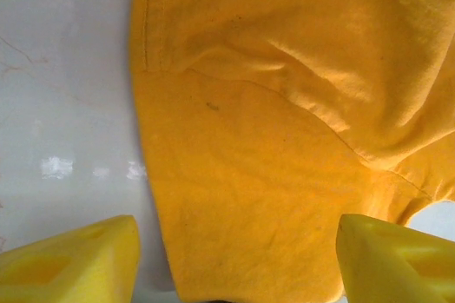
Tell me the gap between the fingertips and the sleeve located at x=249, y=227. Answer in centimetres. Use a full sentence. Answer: The gap between the jaw tips and the sleeve located at x=249, y=227 is about 10.0 cm.
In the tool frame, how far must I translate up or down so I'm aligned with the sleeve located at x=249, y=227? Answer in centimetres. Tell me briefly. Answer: Move 7.0 cm down.
